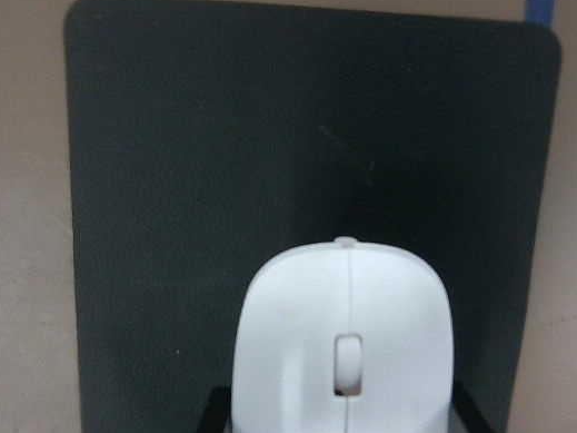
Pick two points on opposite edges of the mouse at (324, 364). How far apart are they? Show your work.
Physical span ≈ 5.6 cm
Edge pixels: (233, 362), (451, 369)
Span in the image = √((451 − 233)² + (369 − 362)²) = 218 px
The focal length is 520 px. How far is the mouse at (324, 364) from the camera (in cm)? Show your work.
Depth = focal length × physical span / span in the image = 520 × 5.6 / 218 = 13.4 cm
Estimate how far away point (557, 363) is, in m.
0.20
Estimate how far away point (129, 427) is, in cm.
19.1
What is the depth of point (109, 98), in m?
0.17
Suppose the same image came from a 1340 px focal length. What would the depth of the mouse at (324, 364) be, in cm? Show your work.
Depth = focal length × physical span / span in the image = 1340 × 5.6 / 218 = 34.4 cm
